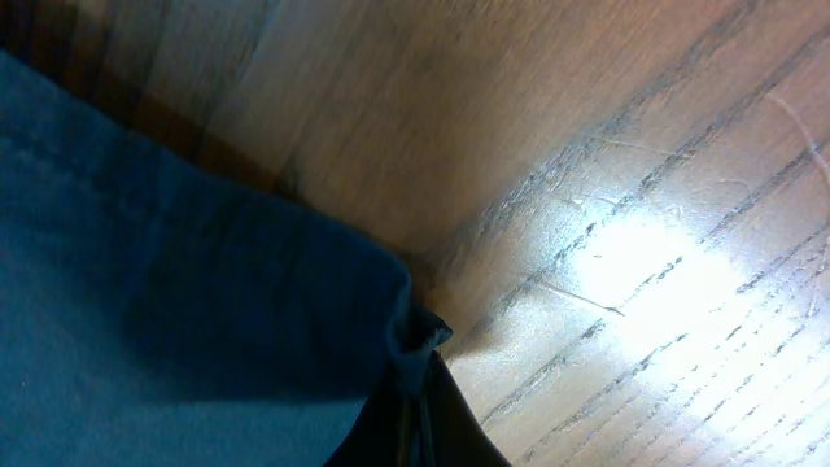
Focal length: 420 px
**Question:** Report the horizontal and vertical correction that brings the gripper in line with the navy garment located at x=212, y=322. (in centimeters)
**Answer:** That's 4.7 centimeters to the left and 1.0 centimeters up.

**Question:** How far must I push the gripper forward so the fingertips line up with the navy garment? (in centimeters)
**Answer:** Still 1.0 centimeters.

